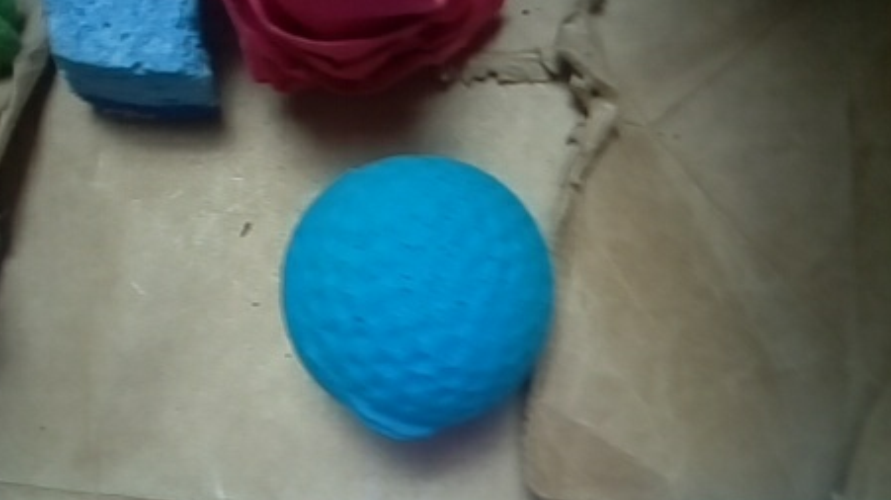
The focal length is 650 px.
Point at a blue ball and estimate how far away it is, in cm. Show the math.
Pixel: (417, 263)
Edges: (322, 195), (515, 388)
Size in the image = √((515 − 322)² + (388 − 195)²) = 273 px
Real size ≈ 3.8 cm
Depth = focal length × real size / size in the image = 650 × 3.8 / 273 = 9.0 cm
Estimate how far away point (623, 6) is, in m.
0.118
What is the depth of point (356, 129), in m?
0.123
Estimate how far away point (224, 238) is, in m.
0.120
